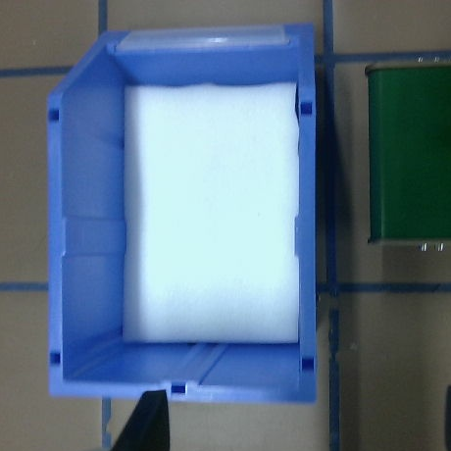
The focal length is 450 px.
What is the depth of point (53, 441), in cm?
48.5
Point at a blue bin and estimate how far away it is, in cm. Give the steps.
Pixel: (92, 363)
Edge pixels: (181, 31), (182, 400)
Size in pixels = sqrt((182 - 181)**2 + (400 - 31)**2) = 369 px
True size ~ 31.7 cm
Distance = focal length * true size / size in pixels = 450 * 31.7 / 369 = 38.7 cm
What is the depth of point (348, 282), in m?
0.454
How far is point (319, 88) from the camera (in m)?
0.458
